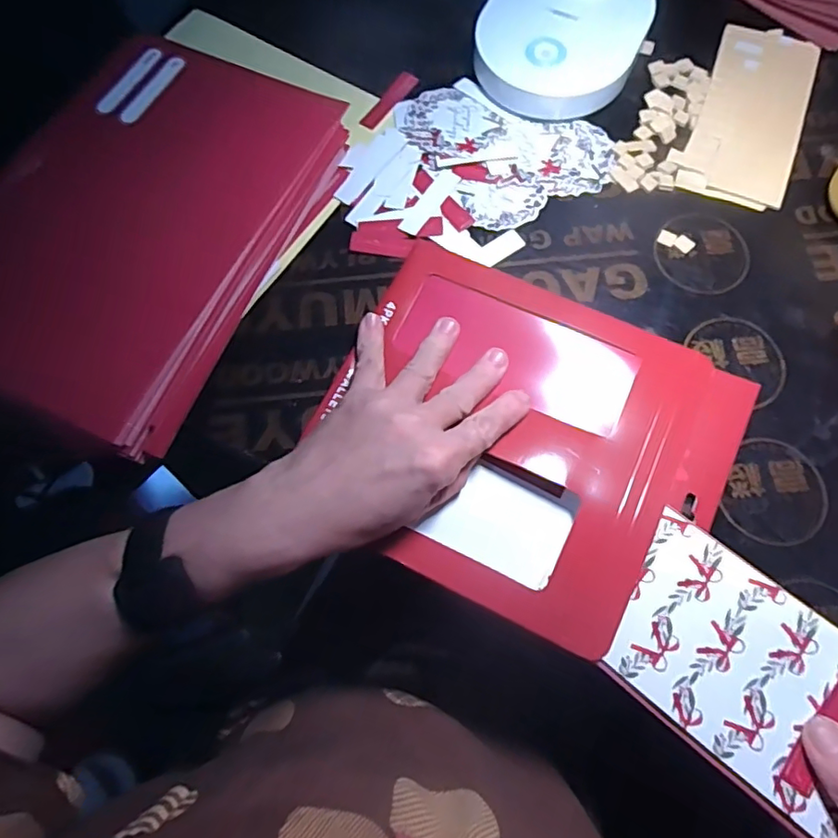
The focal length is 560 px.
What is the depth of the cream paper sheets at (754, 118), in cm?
40.6
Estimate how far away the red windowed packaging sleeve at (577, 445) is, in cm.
33.3
